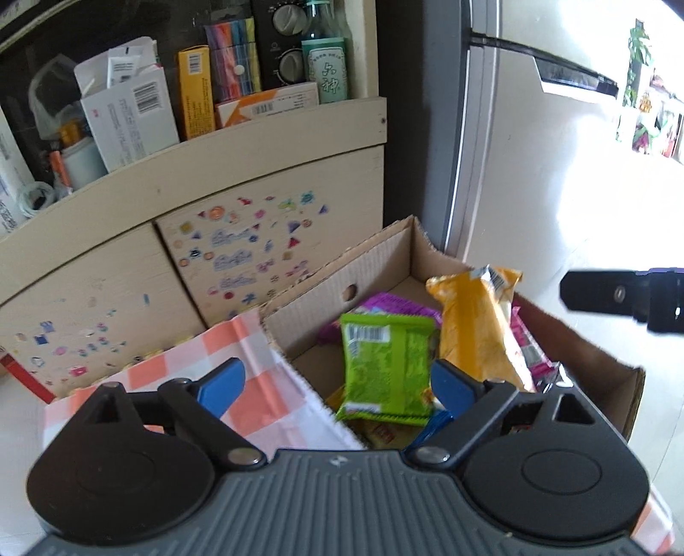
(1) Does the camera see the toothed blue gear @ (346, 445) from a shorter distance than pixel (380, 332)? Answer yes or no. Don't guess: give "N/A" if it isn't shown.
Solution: N/A
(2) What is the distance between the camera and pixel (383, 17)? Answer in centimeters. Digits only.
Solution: 31.3
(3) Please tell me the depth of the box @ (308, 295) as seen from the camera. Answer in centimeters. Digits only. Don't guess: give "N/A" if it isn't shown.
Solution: 26.9
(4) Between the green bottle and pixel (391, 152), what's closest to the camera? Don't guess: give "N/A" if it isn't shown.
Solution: green bottle
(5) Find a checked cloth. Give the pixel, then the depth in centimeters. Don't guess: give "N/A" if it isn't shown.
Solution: (240, 342), 34.1 cm
